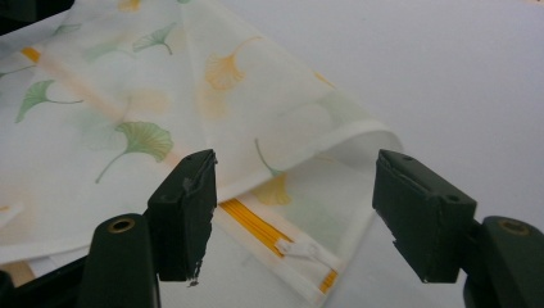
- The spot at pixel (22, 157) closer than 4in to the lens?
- no
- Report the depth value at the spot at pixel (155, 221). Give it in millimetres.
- 69mm
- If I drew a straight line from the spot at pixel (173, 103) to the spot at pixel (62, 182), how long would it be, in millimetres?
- 103mm
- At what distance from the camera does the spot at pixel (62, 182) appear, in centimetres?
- 20.0cm
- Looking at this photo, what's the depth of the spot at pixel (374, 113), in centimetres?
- 22.2cm
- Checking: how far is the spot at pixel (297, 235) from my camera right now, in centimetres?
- 16.3cm
